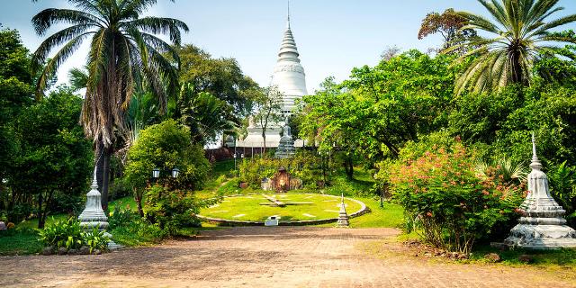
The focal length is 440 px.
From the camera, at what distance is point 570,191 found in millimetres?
11844

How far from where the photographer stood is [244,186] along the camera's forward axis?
3750cm

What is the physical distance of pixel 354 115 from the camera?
2056cm

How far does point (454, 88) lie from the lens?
2022 centimetres

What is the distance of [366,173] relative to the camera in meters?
42.6

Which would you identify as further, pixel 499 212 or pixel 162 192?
pixel 162 192

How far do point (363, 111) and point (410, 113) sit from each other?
2.75m

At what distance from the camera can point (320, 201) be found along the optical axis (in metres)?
30.6

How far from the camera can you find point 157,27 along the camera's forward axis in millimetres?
19719

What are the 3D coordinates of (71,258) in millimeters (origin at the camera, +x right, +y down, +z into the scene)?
(-5365, 2844, 10883)

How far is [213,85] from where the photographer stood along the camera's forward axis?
4944 centimetres

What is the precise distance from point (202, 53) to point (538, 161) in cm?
4392

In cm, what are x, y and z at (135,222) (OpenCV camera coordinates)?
(-612, 316, 1762)

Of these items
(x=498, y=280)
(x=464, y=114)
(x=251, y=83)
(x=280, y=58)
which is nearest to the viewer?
(x=498, y=280)

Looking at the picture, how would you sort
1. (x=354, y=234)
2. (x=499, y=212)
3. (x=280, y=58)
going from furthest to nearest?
1. (x=280, y=58)
2. (x=354, y=234)
3. (x=499, y=212)

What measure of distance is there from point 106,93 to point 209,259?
10600 millimetres

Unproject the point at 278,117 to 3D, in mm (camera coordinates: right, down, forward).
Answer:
(-1030, -2895, 47875)

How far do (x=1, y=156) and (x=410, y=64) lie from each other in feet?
57.9

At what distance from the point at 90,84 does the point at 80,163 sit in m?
5.51

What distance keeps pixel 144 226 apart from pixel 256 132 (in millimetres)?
39789

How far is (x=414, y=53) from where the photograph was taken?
22766 mm

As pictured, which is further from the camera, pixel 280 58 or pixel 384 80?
pixel 280 58

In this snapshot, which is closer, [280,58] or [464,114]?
[464,114]
